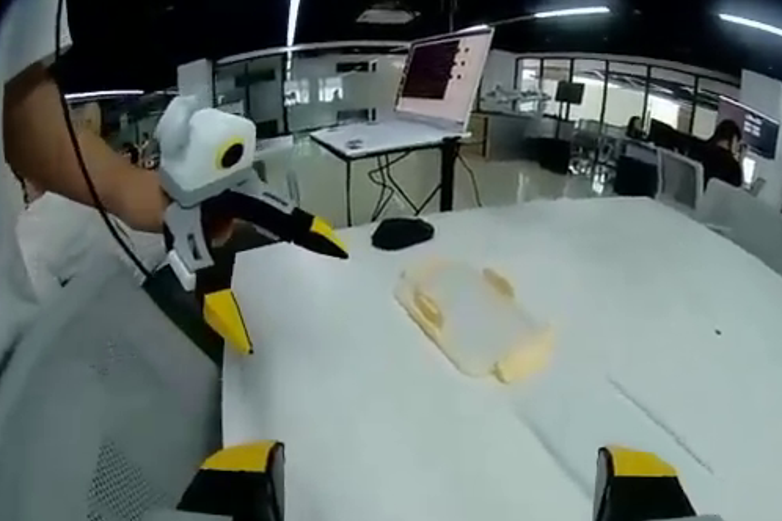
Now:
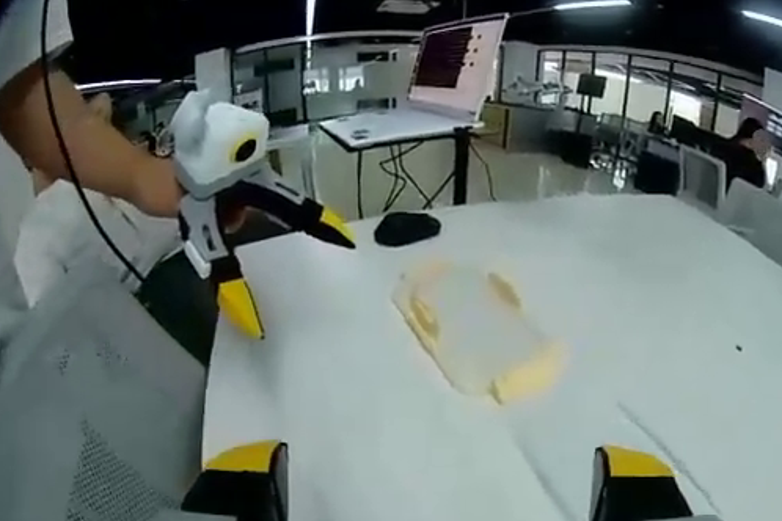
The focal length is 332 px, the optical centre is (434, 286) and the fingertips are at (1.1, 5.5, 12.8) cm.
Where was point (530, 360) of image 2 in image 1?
[527, 345]
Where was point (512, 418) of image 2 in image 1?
[514, 395]
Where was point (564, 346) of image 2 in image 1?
[556, 330]
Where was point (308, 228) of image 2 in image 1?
[297, 238]
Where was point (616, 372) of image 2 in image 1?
[606, 354]
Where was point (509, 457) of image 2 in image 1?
[515, 428]
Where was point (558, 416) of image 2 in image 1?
[556, 392]
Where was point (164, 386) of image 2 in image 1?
[178, 382]
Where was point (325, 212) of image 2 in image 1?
[316, 221]
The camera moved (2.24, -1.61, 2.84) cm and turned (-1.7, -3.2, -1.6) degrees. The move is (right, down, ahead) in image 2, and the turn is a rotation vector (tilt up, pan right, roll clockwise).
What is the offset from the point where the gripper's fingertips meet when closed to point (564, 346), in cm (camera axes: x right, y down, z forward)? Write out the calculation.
Same point in image 1: (556, 330)
Lens distortion: small
Without the rotation = (556, 330) rotated by (1.7, 3.2, 1.6) degrees = (576, 325)
Parallax in y = 325 - 346 = -21 px
Pixels from centre = 325 - 286 = 39 px
Depth = (focal length × move down - pixels from centre × move ahead) / parallax = (332 × (-1.61) - 39 × 2.84) / (-21) = (-534.52 - 110.76) / (-21) = -645.28 / (-21) = 30.7 cm
Right of the camera ≈ 13.0 cm
Down from the camera ≈ 5.9 cm
From the fingertips = (right, down, depth) - fingertips = (13.0, 5.9, 30.7) - (1.1, 5.5, 12.8) = (11.9, 0.4, 17.9) cm
Between the fingers? no
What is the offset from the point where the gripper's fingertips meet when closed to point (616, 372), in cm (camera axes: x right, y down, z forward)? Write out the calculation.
Same point in image 1: (606, 354)
Lens distortion: too large to triangulate
Depth ≈ 28.0 cm
Right of the camera ≈ 17.7 cm
Down from the camera ≈ 8.4 cm
From the fingertips = (right, down, depth) - fingertips = (17.7, 8.4, 28.0) - (1.1, 5.5, 12.8) = (16.6, 2.9, 15.2) cm
Between the fingers? no
